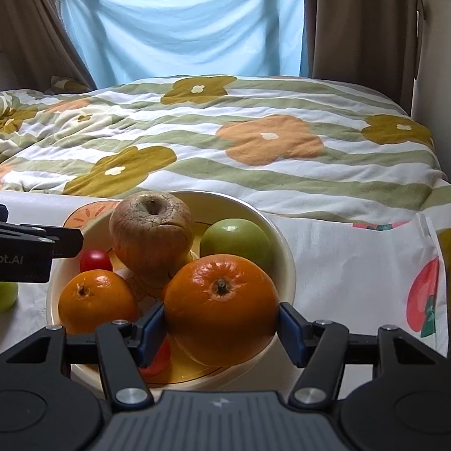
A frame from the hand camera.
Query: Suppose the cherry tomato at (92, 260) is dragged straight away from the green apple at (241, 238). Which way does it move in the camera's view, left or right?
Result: left
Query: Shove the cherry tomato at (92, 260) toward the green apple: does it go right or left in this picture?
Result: right
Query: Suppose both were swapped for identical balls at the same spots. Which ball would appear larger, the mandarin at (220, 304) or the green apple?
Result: the mandarin
